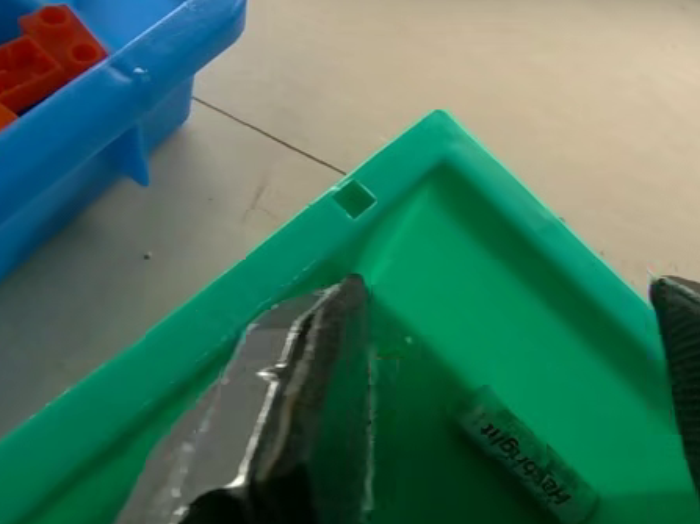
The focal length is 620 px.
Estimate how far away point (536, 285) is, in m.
0.14
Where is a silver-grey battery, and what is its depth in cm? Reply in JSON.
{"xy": [523, 457], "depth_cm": 17.0}
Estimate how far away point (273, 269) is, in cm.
11.2
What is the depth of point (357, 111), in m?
0.22
